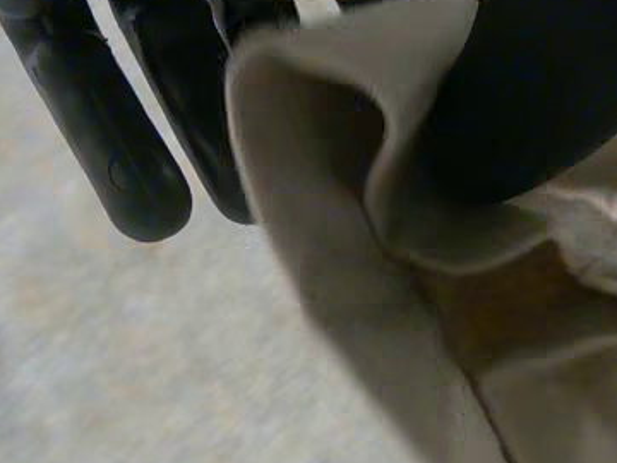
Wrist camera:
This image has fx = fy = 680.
What's the z-distance of point (x=64, y=342) from the camera? A rough figure will do.
Roughly 720 millimetres.
Quick one: depth of point (x=269, y=342)? A rough figure will do.
Roughly 741 millimetres.
what depth is point (x=305, y=427) at
A rough figure will do.
Roughly 741 millimetres.
What is the distance between the camera and point (x=48, y=451)? A rough figure will do.
Roughly 714 millimetres.
What's the range from the camera to point (x=5, y=165)? A rough figure will do.
Roughly 722 millimetres.
What's the camera's distance to point (x=199, y=451)? A rough figure will do.
Roughly 729 millimetres.
How far is point (x=269, y=282) from me, looking through this camera? A rough figure will do.
Roughly 747 millimetres.
Straight-line distance, point (x=269, y=282) to point (x=5, y=165)? A rough figure will do.
Roughly 307 millimetres.
